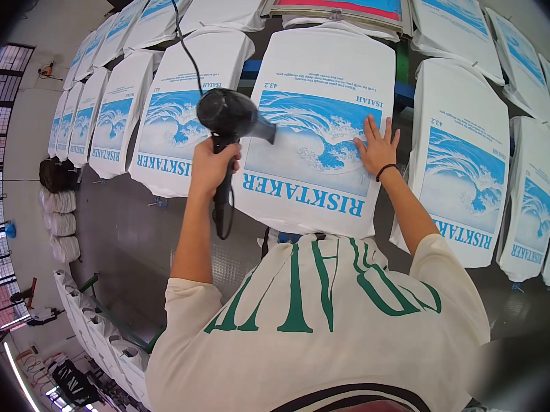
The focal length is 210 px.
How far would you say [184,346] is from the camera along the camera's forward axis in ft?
0.61

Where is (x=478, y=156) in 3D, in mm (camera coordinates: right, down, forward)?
(633, -156, 412)

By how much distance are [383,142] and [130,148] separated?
983 mm

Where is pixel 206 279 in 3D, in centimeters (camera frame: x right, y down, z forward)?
(-12.6, 13.4, 36.0)

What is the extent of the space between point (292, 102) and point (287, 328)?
560 millimetres

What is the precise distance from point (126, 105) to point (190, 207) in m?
0.85

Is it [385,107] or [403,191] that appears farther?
[385,107]

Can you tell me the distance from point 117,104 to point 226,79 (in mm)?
664

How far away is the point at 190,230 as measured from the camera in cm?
34.8

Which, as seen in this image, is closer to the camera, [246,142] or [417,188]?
[417,188]

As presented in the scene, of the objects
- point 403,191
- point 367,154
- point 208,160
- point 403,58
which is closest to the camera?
point 208,160

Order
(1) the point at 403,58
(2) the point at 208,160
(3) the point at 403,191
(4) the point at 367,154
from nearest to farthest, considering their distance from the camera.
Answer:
(2) the point at 208,160, (3) the point at 403,191, (4) the point at 367,154, (1) the point at 403,58

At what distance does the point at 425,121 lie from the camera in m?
0.46

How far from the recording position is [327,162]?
1.795 ft

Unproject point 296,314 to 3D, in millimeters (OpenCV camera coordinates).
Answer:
(23, 117, 207)

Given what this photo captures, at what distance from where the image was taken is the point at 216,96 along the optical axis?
30.1 cm

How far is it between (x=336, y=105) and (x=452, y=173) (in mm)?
402

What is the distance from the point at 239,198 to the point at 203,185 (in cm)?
28.3

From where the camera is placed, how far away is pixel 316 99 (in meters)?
0.54

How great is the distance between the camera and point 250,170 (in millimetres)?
606

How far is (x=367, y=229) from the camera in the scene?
541 millimetres

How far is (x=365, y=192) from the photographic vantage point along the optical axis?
20.81 inches

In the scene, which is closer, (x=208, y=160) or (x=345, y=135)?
(x=208, y=160)
